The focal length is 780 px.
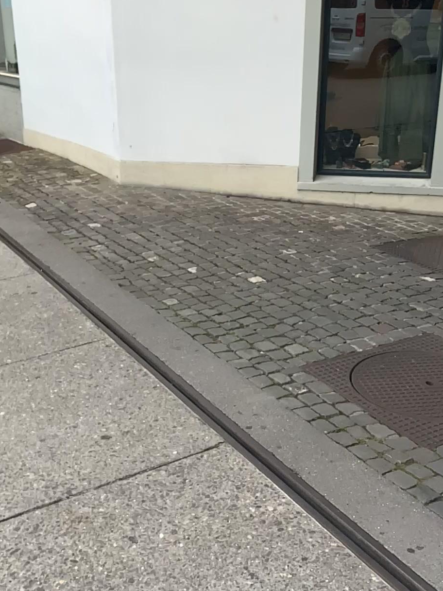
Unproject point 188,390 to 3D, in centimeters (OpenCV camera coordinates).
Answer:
(-14, 40, 329)

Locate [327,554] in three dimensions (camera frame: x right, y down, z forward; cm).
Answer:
(31, 77, 231)

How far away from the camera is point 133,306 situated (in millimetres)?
4137

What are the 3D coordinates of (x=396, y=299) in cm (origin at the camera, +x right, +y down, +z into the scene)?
(97, 2, 438)

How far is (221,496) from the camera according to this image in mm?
2598

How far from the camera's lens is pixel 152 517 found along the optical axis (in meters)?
2.49

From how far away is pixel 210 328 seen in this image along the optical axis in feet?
12.8

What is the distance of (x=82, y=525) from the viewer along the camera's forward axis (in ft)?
8.07

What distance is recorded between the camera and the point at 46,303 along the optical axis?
4186 millimetres

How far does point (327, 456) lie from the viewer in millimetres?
2829

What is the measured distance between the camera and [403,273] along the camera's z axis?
479cm

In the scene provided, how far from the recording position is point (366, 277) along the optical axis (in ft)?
15.4
